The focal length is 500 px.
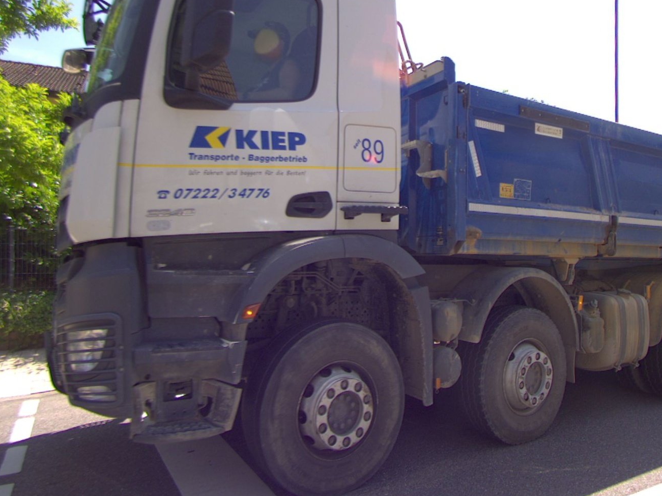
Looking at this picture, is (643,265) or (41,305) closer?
(643,265)

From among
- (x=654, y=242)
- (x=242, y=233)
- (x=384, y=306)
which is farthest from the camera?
(x=654, y=242)

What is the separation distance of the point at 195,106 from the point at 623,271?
5448 millimetres

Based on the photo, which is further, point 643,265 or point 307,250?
point 643,265

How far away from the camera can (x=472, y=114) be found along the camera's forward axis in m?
4.03

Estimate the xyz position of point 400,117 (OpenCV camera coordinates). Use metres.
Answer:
(0.48, -0.85, 3.37)

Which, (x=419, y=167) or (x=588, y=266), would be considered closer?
(x=419, y=167)

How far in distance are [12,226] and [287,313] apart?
702cm

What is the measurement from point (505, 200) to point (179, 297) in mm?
2424

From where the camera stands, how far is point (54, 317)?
707 cm

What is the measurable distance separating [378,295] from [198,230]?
172 centimetres

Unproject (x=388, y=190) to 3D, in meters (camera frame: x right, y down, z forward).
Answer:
(0.38, -0.37, 3.31)

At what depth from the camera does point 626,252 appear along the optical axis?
4616mm

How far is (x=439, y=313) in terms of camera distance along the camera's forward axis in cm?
395

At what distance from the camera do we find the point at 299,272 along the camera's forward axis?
3047mm

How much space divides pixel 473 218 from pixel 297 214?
5.34 ft

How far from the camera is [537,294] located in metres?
5.23

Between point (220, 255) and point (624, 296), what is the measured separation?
13.0ft

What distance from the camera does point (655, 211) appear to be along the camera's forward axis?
193 inches

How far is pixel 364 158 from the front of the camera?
3.23 meters

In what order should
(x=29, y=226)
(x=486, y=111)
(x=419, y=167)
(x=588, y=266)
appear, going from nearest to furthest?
(x=419, y=167)
(x=486, y=111)
(x=588, y=266)
(x=29, y=226)

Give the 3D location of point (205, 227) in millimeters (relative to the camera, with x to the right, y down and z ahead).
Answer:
(-690, -110, 2802)

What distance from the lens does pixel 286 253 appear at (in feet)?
10.4
